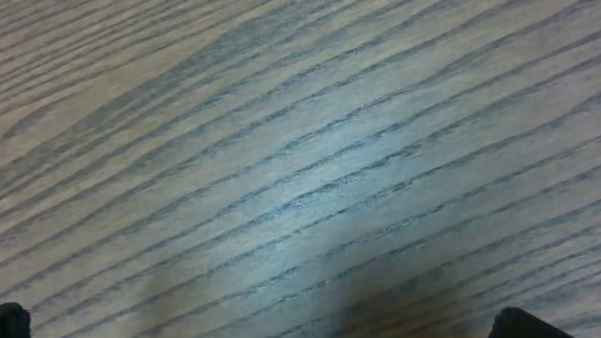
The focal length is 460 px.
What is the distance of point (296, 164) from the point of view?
153mm

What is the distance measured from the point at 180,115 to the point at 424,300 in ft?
0.332

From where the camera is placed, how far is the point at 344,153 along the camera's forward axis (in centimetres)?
15.2

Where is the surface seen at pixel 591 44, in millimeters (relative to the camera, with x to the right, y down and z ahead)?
(92, -40, 150)

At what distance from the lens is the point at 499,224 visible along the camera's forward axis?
0.466 ft

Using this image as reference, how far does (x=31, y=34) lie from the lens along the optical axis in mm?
175

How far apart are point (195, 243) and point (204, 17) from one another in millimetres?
83

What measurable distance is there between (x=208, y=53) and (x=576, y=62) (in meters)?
0.122

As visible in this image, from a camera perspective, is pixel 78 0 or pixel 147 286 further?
pixel 78 0

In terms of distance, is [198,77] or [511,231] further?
[198,77]

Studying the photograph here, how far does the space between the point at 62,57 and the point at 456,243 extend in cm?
15.7

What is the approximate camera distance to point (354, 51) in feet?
0.519

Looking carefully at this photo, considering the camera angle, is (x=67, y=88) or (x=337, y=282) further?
(x=67, y=88)

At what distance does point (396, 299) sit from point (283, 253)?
0.037 meters

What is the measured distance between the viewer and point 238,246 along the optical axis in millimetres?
149

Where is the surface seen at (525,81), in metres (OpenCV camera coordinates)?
(0.071, -0.028, 0.150)

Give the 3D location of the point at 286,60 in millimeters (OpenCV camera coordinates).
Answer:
(-5, -38, 161)

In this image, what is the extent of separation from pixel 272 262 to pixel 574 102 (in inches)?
4.20

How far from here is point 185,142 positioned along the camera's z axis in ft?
0.521

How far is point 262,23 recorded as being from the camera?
0.164 meters

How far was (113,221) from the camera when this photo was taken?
15.6 centimetres
